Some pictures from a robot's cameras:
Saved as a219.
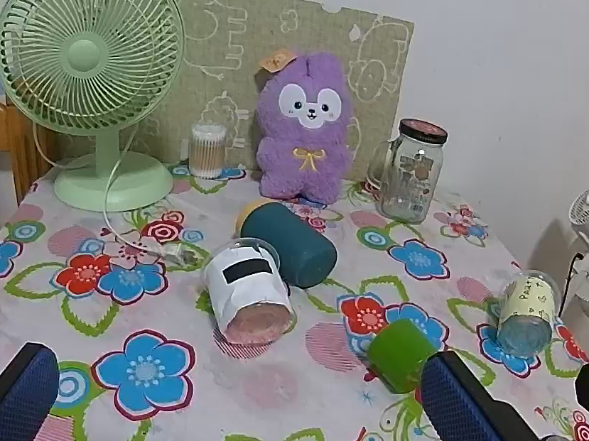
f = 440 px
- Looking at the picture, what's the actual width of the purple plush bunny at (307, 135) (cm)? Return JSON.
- {"answer_cm": 13}
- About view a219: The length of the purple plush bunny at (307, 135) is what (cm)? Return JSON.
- {"answer_cm": 22}
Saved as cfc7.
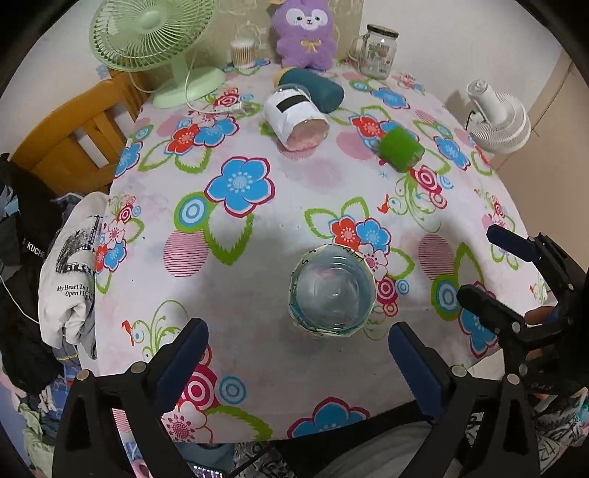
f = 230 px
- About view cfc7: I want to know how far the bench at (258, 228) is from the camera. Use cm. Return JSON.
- {"answer_cm": 24}
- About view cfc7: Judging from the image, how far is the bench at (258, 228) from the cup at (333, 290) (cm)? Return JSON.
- {"answer_cm": 12}
